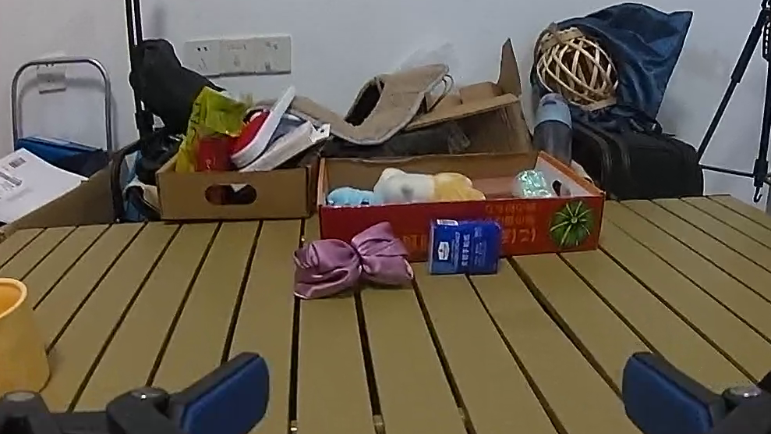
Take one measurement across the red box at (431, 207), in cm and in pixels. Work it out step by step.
Physical size ~ 32.4 cm
Endpoints: (319, 210), (603, 203)
Size in pixels = sqrt((603 - 319)**2 + (210 - 203)**2) = 284 px
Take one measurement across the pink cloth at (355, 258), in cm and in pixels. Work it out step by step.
Physical size ~ 11.0 cm
Endpoints: (295, 268), (405, 251)
Size in pixels = sqrt((405 - 295)**2 + (268 - 251)**2) = 111 px
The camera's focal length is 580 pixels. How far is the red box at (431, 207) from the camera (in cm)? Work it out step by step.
Distance = focal length * physical size / size in pixels = 580 * 32.4 / 284 = 66.2 cm
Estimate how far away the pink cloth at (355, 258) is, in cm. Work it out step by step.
Distance = focal length * physical size / size in pixels = 580 * 11.0 / 111 = 57.5 cm
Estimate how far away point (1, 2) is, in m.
1.09
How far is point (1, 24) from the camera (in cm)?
110.8
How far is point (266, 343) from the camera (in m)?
0.47
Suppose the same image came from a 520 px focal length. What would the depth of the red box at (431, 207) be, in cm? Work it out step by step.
Distance = focal length * physical size / size in pixels = 520 * 32.4 / 284 = 59.3 cm
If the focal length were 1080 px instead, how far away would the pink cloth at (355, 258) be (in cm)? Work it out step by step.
Distance = focal length * physical size / size in pixels = 1080 * 11.0 / 111 = 107.0 cm
